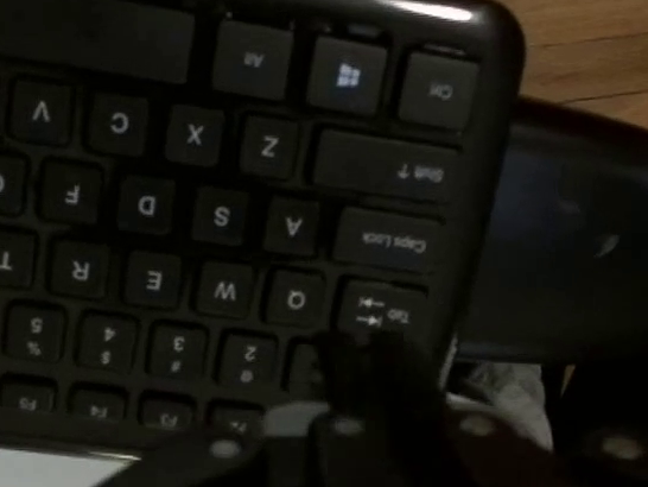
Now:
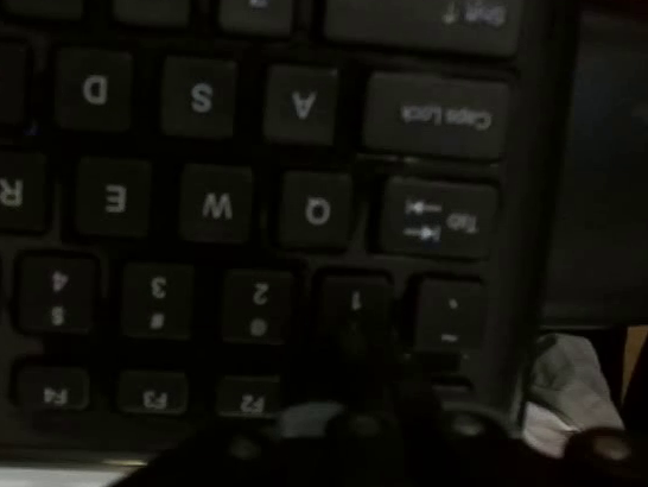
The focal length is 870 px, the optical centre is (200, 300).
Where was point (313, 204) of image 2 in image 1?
[293, 295]
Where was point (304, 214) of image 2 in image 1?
[286, 301]
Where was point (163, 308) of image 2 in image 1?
[180, 357]
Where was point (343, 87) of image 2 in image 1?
[323, 215]
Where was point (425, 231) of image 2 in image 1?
[371, 319]
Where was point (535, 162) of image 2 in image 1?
[456, 276]
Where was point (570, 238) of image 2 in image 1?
[500, 294]
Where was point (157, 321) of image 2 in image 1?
[175, 366]
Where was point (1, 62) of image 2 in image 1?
[82, 181]
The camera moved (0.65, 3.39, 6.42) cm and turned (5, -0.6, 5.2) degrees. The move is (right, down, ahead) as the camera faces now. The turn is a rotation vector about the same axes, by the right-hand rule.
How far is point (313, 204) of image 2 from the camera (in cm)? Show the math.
In image 1: (293, 295)
Lens distortion: small
Corrected for the turn = (293, 295) rotated by (-5, 0.6, -5.2) degrees = (305, 362)
Parallax in y = 362 - 204 = 158 px
Pixels from centre = 362 - 300 = 62 px
Depth = (focal length * move down - pixels from centre * move ahead) / parallax = (870 * 3.39 - 62 * 6.42) / 158 = (2949.3 - 398.04) / 158 = 2551.26 / 158 = 16.1 cm
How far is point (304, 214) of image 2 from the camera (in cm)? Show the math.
In image 1: (286, 301)
Lens distortion: small
Corrected for the turn = (286, 301) rotated by (-5, 0.6, -5.2) degrees = (299, 369)
Parallax in y = 369 - 214 = 155 px
Pixels from centre = 369 - 300 = 69 px
Depth = (focal length * move down - pixels from centre * move ahead) / parallax = (870 * 3.39 - 69 * 6.42) / 155 = (2949.3 - 442.98) / 155 = 2506.32 / 155 = 16.2 cm
